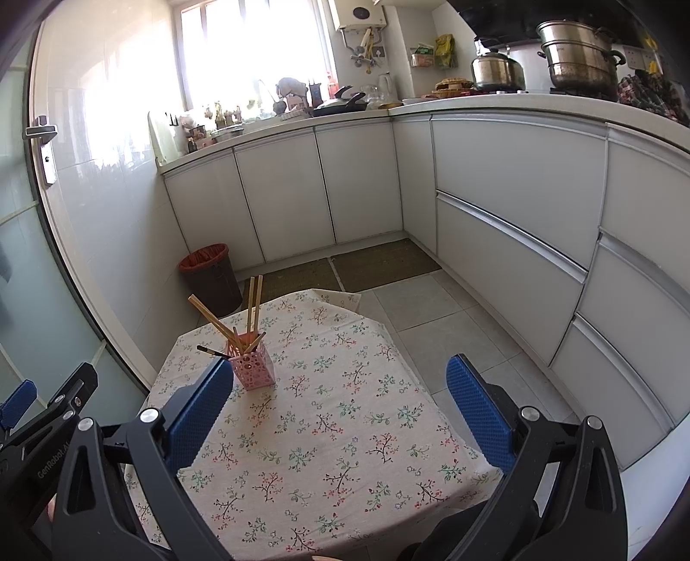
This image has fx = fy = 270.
In this picture, how far from the camera is pixel [456, 291]? Reply in plain English. From the look of it, pixel [456, 291] is 109.6 centimetres from the camera.
How far from the camera would you say the holder near [253, 369] is? Reply in plain English. The distance between the lens and the holder near [253, 369] is 49.6 centimetres.
What's the distance to pixel [232, 115] from the camera position? Reply in plain English. Along the camera's viewing axis, pixel [232, 115] is 145.0 centimetres out.
Looking at this photo, what's the depth of pixel [447, 261]? Reply in plain English. The estimated depth of pixel [447, 261] from the camera is 111.1 centimetres.
Find the real distance, not the image one, between pixel [397, 100] and the holder near [253, 369]. Reply in plain English. distance from pixel [397, 100] to the holder near [253, 369] is roughly 178.0 centimetres
How far away from the viewer does pixel [397, 100] sit? Reply in plain English. The camera's distance to pixel [397, 100] comes out to 143.5 centimetres.
